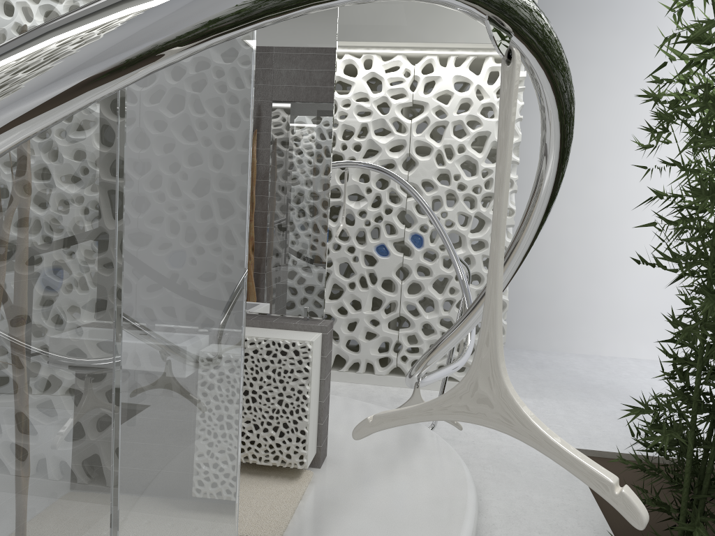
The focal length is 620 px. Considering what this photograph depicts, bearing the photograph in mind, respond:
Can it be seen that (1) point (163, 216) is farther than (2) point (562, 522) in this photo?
No

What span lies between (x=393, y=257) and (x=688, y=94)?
288 centimetres

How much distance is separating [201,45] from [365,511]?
302cm

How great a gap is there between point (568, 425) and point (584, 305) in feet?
10.1

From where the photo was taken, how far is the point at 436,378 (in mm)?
3361

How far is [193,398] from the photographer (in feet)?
5.37

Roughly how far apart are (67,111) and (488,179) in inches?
216

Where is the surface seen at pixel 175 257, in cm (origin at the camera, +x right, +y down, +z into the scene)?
(-43, -3, 147)

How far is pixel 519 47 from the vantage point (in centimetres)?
82

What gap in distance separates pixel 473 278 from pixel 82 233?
5.95 meters

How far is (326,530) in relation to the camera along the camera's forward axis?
2931mm

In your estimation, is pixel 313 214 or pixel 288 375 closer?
pixel 288 375

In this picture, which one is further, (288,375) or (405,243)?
(405,243)

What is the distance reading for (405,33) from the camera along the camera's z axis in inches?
207

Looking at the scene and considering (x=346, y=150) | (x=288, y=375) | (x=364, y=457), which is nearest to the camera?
(x=288, y=375)

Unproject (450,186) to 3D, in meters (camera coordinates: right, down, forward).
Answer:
(0.86, -0.75, 5.71)

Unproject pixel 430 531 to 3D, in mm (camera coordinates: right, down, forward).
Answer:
(351, 1267, 2977)

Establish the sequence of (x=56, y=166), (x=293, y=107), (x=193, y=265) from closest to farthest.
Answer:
(x=56, y=166) → (x=193, y=265) → (x=293, y=107)

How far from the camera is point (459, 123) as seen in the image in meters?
5.69

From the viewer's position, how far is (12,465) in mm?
1305

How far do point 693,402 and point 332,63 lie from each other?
8.51 ft

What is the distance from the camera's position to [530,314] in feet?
26.0

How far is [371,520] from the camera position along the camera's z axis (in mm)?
3047
